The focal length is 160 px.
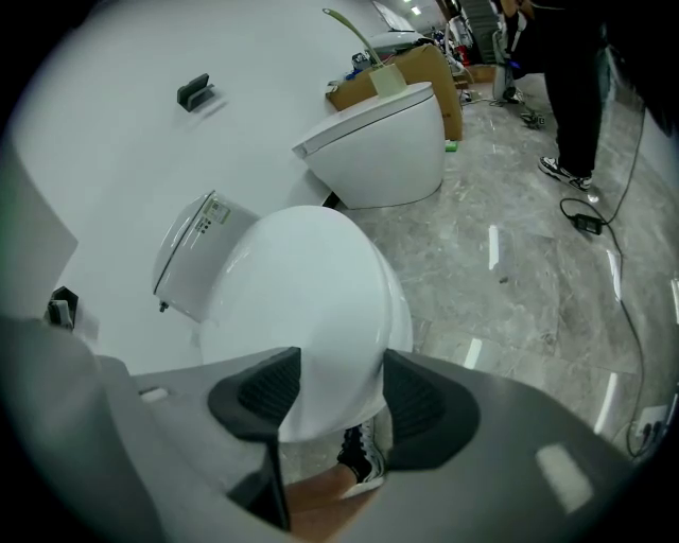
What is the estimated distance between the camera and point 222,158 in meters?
0.579

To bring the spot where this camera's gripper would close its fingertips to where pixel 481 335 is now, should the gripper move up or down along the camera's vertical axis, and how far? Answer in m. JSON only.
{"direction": "down", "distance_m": 0.140}

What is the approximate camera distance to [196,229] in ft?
1.258

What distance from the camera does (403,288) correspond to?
0.578m

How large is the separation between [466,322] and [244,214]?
0.772 m

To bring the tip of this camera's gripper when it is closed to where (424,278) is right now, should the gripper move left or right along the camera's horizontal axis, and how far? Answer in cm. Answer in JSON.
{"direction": "right", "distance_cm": 32.1}

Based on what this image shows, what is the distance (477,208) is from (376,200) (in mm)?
508

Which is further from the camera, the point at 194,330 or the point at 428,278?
the point at 194,330

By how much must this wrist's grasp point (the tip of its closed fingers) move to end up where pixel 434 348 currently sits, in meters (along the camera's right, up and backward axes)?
(0.300, -0.188, -0.317)

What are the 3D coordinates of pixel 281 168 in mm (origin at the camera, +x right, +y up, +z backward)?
(-336, 594, -811)

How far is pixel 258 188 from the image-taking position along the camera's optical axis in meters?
0.749

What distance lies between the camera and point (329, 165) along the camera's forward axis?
72.1 centimetres

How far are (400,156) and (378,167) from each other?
4.42 inches

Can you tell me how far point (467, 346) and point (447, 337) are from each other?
0.066 metres

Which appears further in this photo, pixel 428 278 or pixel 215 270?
pixel 428 278

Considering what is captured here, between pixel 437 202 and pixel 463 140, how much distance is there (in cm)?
68.1

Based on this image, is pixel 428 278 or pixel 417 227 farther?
pixel 417 227

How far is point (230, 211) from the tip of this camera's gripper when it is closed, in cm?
52.3

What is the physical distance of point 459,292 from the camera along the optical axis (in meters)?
0.455

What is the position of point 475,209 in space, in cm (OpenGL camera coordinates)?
(57.8, 25.8, -53.6)

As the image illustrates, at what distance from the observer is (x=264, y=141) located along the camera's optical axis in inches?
27.57

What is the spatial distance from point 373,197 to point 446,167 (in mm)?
481

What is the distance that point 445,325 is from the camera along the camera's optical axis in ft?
1.439

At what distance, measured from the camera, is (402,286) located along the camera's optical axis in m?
0.584

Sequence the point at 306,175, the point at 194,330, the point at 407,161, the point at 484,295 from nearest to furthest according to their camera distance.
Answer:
1. the point at 484,295
2. the point at 407,161
3. the point at 194,330
4. the point at 306,175

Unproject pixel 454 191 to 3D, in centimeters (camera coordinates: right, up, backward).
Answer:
(55.7, 38.2, -63.3)

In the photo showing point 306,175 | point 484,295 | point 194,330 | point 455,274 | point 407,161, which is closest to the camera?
point 484,295
